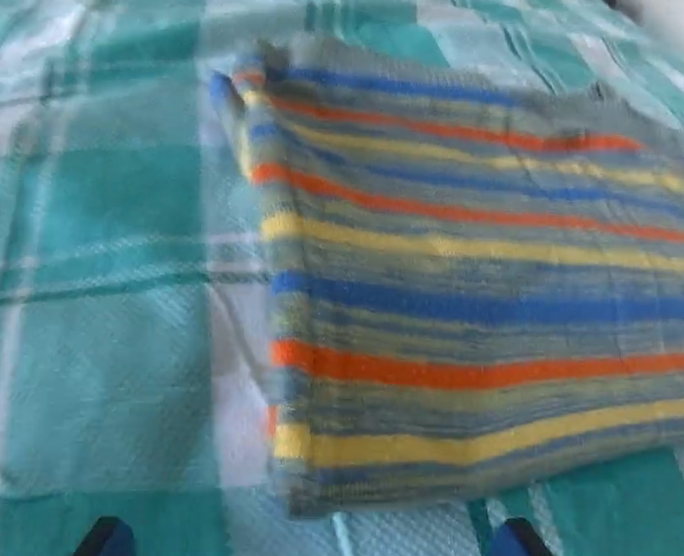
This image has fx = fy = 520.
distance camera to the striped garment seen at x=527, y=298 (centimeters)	20.7
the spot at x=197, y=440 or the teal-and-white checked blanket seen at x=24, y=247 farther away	teal-and-white checked blanket seen at x=24, y=247
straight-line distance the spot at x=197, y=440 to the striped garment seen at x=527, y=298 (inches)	5.6
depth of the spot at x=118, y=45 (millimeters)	301
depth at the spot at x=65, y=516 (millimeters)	121
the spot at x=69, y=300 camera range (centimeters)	17.0
